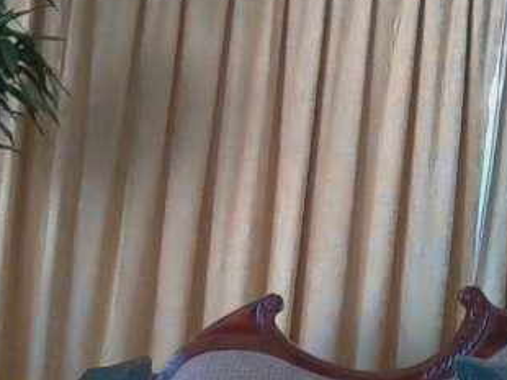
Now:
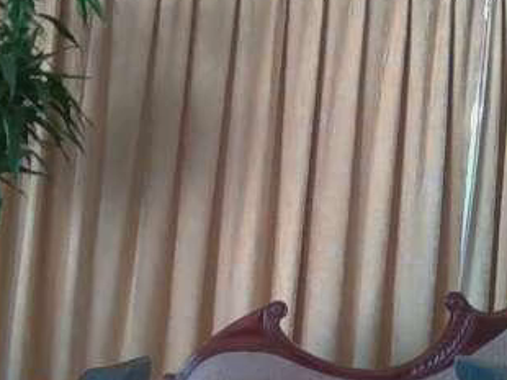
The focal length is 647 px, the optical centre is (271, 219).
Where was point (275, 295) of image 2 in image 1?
[271, 287]
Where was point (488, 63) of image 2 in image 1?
out of view
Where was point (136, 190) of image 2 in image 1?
[121, 170]
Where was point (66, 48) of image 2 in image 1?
[42, 9]
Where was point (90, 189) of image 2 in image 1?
[71, 167]
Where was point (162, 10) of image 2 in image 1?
out of view
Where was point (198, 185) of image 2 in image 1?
[189, 165]
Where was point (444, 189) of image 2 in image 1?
[458, 172]
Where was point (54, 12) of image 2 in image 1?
out of view
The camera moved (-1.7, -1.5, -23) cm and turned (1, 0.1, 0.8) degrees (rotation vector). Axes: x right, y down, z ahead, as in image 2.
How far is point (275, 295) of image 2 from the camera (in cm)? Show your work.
In image 1: (271, 287)
Lens distortion: small
Without the rotation = (271, 287) rotated by (-1, -0.1, -0.8) degrees = (271, 298)
Parallax in x = 271 - 275 = -4 px, too small to triangulate
Depth ~ 256.6 cm
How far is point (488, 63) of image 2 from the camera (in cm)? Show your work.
In image 1: out of view, so can't triangulate
Depth ~ 259.1 cm
